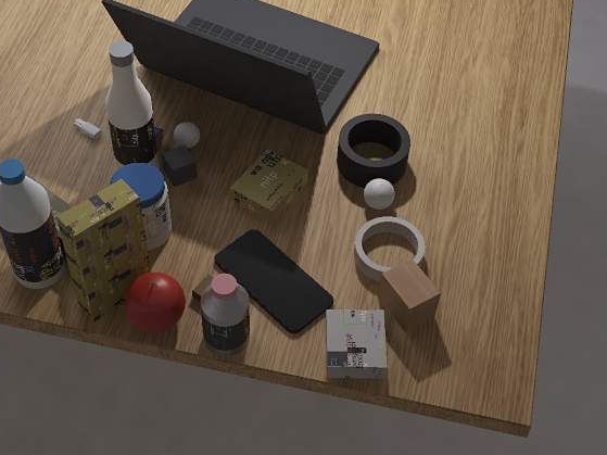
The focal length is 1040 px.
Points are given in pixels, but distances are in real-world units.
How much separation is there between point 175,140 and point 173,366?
33.65 inches

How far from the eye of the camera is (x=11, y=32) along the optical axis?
1.644 meters

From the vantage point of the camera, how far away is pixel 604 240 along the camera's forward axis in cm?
247.8

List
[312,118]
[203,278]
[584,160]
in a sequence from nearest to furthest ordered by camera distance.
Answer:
[203,278] → [312,118] → [584,160]

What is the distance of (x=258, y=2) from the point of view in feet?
5.538

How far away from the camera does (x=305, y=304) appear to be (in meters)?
1.344

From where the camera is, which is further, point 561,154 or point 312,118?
point 561,154

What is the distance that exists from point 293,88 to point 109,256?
0.350m

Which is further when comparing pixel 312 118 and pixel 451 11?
pixel 451 11

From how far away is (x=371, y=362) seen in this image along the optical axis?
4.180ft

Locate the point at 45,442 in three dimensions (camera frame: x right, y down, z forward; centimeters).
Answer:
(-52.7, 43.9, 211.3)

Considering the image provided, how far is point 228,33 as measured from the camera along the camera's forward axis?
164.1 centimetres

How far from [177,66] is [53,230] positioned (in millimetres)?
359

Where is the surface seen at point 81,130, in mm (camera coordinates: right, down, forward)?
(-323, -141, 1513)

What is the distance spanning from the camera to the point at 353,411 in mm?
2182

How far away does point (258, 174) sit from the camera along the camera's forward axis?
4.757 feet

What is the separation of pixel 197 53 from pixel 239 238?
0.266 m
